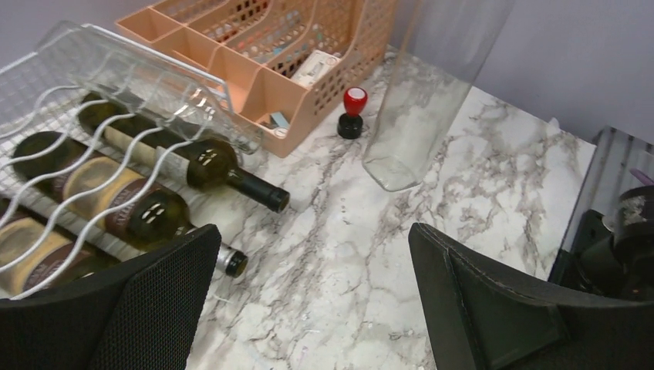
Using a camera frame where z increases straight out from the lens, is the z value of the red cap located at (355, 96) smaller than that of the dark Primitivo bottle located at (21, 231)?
no
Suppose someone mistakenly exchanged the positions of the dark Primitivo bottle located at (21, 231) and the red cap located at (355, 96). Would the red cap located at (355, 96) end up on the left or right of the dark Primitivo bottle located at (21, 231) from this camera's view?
left
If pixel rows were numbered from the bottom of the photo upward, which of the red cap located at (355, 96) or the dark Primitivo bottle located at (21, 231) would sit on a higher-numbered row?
the red cap
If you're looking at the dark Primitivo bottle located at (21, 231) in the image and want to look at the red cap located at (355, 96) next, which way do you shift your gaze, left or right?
right
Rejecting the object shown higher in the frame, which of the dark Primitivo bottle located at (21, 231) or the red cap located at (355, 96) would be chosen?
the dark Primitivo bottle
